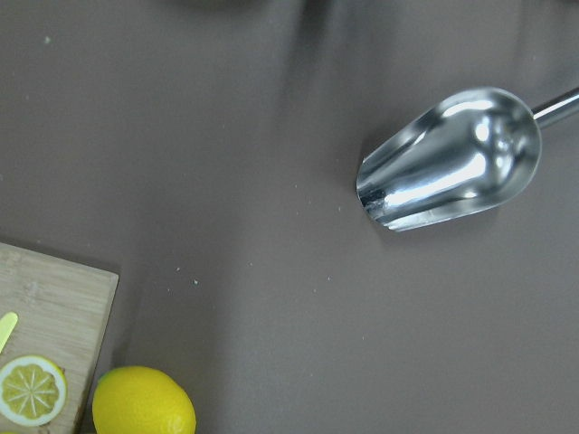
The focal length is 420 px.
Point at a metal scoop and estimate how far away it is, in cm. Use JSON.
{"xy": [469, 154], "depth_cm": 35.3}
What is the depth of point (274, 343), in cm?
37.6
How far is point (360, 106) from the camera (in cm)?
37.8
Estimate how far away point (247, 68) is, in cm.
37.4
